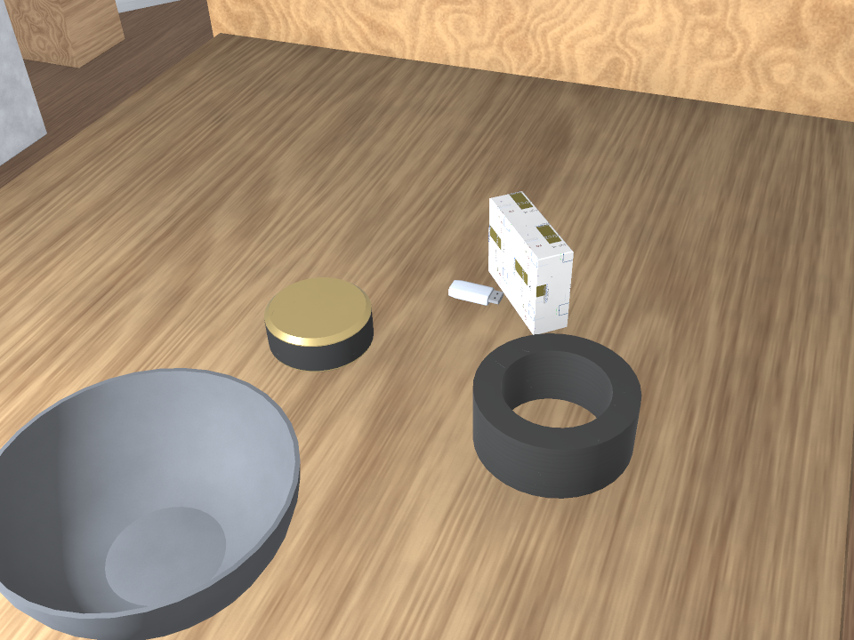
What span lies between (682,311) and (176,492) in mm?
425

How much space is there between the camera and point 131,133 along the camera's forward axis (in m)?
1.034

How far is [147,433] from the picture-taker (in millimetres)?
623

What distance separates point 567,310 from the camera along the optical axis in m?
0.740

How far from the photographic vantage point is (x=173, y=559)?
0.582 m

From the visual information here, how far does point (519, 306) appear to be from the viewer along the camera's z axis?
0.760 metres

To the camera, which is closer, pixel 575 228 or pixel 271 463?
pixel 271 463

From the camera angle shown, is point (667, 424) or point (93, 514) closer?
point (93, 514)

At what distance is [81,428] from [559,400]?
33.7 centimetres

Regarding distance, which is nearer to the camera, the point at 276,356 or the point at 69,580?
the point at 69,580

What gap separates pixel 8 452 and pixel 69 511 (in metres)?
0.059

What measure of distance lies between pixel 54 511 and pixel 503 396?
0.308m

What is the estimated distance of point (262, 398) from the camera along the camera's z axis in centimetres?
58.8

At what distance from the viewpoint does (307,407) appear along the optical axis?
0.689 meters

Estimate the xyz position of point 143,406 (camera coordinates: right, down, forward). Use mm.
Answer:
(-191, 58, 618)

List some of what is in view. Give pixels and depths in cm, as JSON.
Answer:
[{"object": "can", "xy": [319, 324], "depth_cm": 70.9}]

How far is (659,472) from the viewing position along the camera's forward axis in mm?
630

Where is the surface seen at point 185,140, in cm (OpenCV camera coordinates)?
(-26.8, -20.0, 101.9)
